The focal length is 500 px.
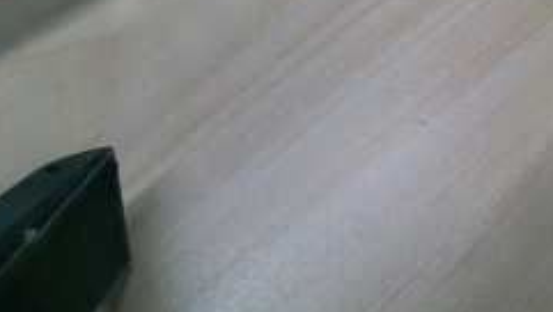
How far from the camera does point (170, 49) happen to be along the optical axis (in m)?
0.120

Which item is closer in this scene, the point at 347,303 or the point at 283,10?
the point at 347,303

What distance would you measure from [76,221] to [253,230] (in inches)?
1.44

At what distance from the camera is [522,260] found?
0.309 feet

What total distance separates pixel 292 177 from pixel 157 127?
0.032 meters

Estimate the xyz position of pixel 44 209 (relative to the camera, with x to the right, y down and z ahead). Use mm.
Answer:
(-30, 7, 69)

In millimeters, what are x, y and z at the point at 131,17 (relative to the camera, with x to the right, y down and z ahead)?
(-35, -34, 124)

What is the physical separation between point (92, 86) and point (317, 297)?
2.72 inches

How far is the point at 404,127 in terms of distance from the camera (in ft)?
0.352

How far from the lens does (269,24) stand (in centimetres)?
12.1

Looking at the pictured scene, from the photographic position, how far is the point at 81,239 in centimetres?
7.4

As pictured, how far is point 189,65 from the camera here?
0.385 feet

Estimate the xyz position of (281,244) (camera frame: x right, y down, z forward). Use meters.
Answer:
(0.001, 0.017, 0.099)

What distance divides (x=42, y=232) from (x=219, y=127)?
5.0 cm

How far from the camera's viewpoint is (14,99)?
0.116 metres

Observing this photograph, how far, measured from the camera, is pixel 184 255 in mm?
99

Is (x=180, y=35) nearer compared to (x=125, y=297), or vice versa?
(x=125, y=297)

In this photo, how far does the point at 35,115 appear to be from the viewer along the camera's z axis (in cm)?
11.4

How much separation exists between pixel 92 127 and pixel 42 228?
0.049 metres

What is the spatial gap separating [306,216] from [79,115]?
0.055 meters

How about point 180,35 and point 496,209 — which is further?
point 180,35
